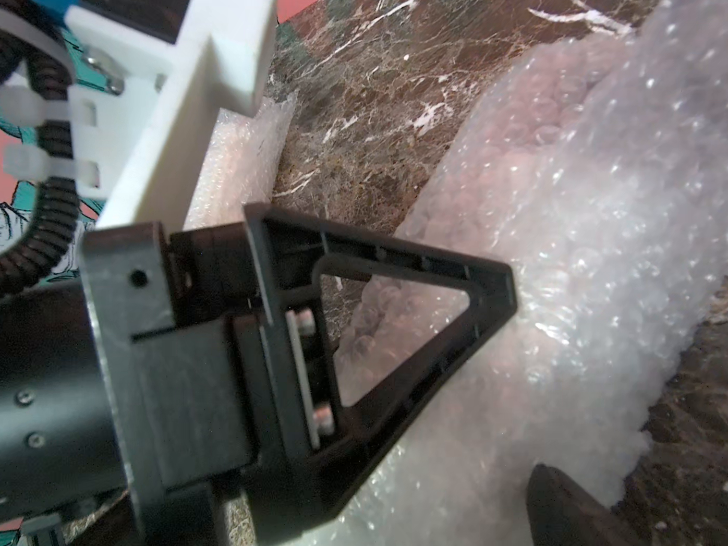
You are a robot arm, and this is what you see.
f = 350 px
What's the depth to the spot at pixel (448, 2)? Answer in m. That's 0.309 m.
The spot at pixel (106, 144) is how far from the camera? Answer in m. It's 0.097 m away.
Is the spot at pixel (33, 389) or is the spot at pixel (696, 526) the farther one from the camera? My answer is the spot at pixel (696, 526).
camera to the spot at pixel (548, 276) distance pls
Answer in m. Its depth is about 0.105 m.
Give the depth of the spot at pixel (173, 50) relative to the camera. Answer in m. Maybe 0.093 m.
Guess how far the spot at pixel (323, 116) is from the lens. Answer in m. Looks like 0.370 m.
